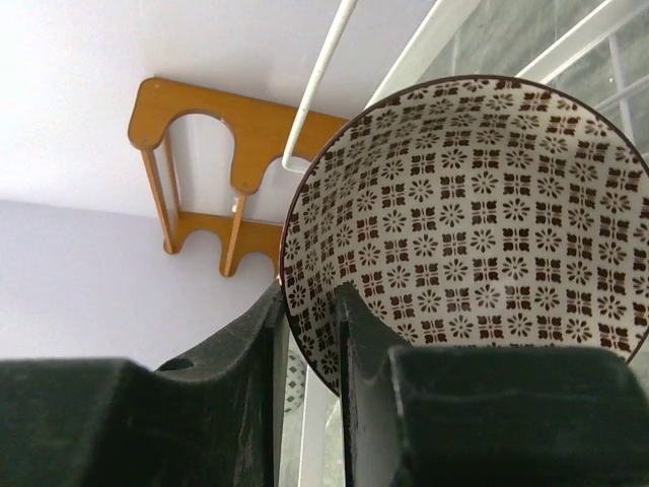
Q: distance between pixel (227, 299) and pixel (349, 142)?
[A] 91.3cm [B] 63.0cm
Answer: [A]
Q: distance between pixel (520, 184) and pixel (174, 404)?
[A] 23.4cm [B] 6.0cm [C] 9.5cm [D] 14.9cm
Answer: [D]
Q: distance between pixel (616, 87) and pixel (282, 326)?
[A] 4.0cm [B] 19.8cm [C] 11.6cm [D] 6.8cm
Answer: [B]
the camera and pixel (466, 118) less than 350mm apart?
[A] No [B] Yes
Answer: [B]
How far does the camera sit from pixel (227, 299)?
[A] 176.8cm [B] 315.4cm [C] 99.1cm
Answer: [C]
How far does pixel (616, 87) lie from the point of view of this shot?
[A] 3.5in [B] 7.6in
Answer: [B]
